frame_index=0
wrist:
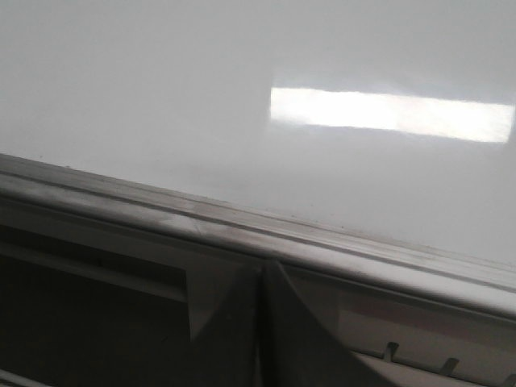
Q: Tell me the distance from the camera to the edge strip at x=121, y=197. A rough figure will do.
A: 0.19 metres
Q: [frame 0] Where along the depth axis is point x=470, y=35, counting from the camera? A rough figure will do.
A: 0.21 metres
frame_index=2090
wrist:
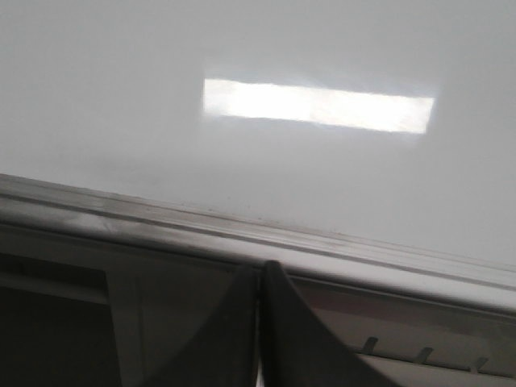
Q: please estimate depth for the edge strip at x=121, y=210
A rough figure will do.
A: 0.19 metres
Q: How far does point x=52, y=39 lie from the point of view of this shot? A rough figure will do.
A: 0.21 metres
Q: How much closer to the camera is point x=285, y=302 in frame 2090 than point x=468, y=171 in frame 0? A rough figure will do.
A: 0.11 metres
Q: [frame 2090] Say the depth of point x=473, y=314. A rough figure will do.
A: 0.20 metres
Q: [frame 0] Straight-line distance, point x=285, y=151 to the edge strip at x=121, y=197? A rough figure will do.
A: 0.08 metres
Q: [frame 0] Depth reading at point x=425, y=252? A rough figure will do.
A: 0.16 metres
